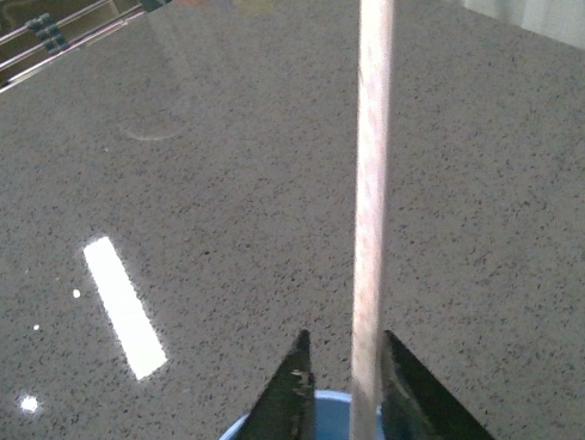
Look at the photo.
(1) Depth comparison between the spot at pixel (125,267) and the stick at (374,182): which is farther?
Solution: the spot at pixel (125,267)
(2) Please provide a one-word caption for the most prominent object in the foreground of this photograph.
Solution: Stick
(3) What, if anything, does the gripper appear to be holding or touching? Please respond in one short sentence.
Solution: The gripper appears to be holding a pale, upright stick between its dark fingers.
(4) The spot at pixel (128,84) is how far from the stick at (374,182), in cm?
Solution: roughly 53.1 centimeters
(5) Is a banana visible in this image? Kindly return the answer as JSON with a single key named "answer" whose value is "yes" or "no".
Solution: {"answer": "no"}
